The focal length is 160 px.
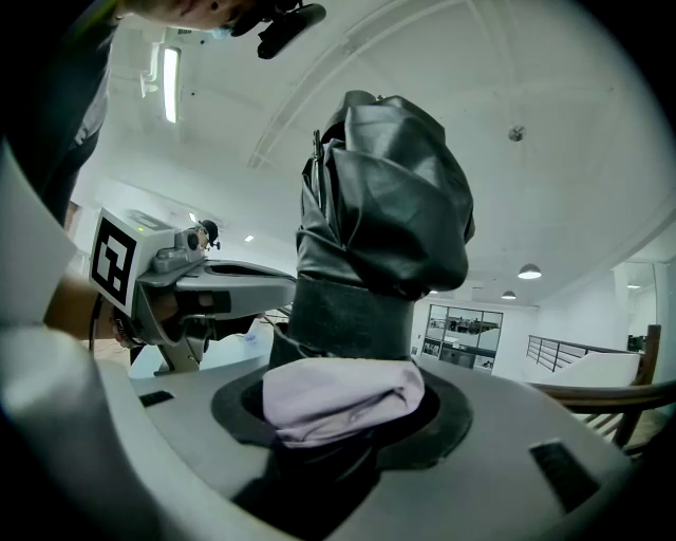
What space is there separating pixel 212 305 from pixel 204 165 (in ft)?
13.703

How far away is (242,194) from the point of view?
3024 millimetres

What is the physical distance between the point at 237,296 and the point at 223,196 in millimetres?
4025

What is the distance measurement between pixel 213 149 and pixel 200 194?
100.7cm

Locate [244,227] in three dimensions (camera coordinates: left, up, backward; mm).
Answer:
(2230, 1029, -3381)

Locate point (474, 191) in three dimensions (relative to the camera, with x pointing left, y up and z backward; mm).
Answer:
(-2512, 1470, -2235)

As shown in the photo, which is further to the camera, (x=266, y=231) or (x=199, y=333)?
(x=266, y=231)

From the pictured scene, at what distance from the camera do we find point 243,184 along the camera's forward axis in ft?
9.613

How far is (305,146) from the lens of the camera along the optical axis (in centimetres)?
232.7

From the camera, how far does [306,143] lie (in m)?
2.262

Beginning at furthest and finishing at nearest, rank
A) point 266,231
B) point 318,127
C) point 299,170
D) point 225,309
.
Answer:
1. point 266,231
2. point 299,170
3. point 318,127
4. point 225,309

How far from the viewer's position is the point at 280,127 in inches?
75.16

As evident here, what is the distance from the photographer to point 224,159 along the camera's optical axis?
98.03 inches

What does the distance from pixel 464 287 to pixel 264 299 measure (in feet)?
23.672

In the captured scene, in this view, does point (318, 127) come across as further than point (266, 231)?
No

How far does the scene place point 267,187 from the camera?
3.179 metres

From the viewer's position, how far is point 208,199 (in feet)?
8.948

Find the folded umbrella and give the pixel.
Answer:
(381, 212)
